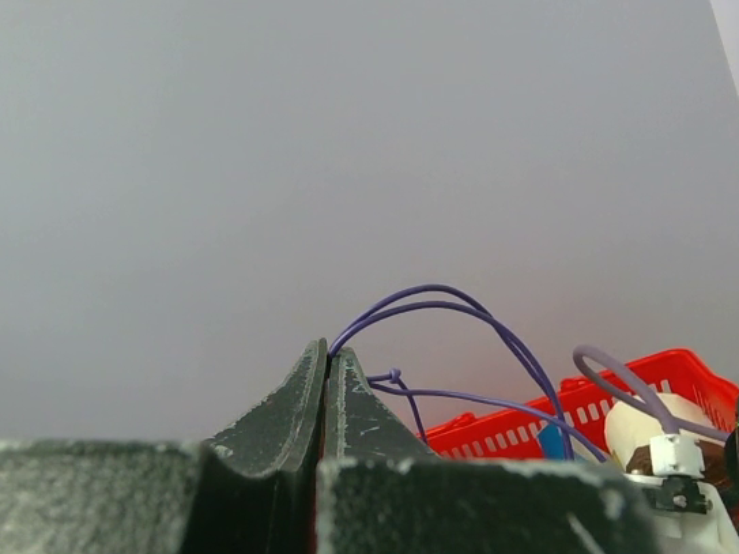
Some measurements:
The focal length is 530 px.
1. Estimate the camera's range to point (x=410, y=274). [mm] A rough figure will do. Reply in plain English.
Measured from the camera, point (x=410, y=274) is 748 mm away.
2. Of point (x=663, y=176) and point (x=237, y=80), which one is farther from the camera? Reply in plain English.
When point (x=237, y=80) and point (x=663, y=176) are compared by camera distance, the farther is point (x=663, y=176).
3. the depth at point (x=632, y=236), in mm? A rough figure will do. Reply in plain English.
The depth of point (x=632, y=236) is 832 mm.
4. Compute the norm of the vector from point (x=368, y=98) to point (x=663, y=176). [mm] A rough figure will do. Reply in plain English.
The distance separating point (x=368, y=98) and point (x=663, y=176) is roughly 479 mm.
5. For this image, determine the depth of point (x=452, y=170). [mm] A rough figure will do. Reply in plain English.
The distance between the lens and point (x=452, y=170) is 742 mm.
